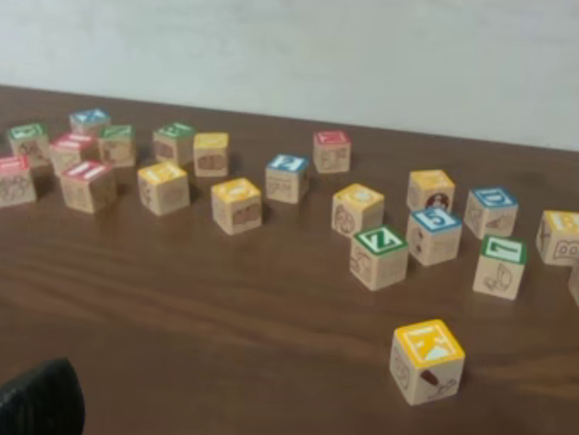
Query: To put the block at pixel 427,350 dead centre, is aiming the camera a bit more to the left the correct fix?
Result: no
Query: If the cube at pixel 501,262 were dragged vertically to the bottom of the photo, would the bottom-right quarter contain it?
Result: yes
